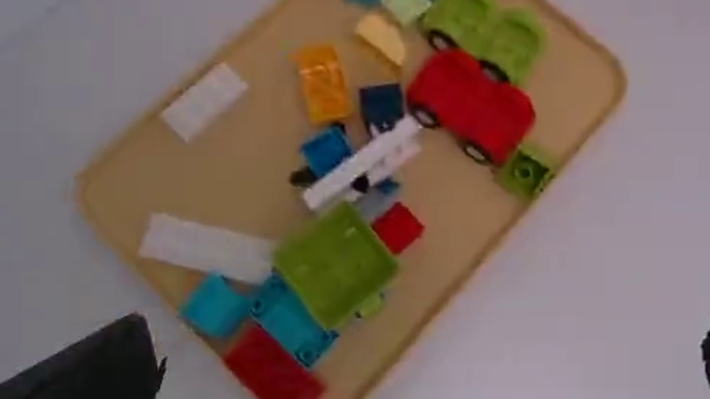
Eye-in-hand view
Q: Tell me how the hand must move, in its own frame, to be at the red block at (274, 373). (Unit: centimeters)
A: Left 10.3 centimeters, then down 23.1 centimeters, then forward 19.6 centimeters.
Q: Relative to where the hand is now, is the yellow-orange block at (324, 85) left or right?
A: Left.
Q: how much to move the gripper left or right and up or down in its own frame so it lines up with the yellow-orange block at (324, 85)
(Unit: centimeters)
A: Left 8.2 centimeters, then down 8.3 centimeters.
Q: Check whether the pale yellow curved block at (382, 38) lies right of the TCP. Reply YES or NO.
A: NO.
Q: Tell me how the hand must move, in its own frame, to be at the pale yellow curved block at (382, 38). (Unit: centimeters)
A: Left 3.8 centimeters, then down 5.4 centimeters, then forward 36.4 centimeters.
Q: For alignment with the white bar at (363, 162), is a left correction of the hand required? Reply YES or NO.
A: YES.
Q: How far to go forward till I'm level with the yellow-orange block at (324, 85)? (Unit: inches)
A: Approx. 13.4 inches.
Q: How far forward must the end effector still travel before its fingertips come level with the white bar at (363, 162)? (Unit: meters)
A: Approx. 0.283 meters.
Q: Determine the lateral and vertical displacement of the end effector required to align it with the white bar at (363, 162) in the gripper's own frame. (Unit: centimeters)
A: Left 4.8 centimeters, then down 11.9 centimeters.
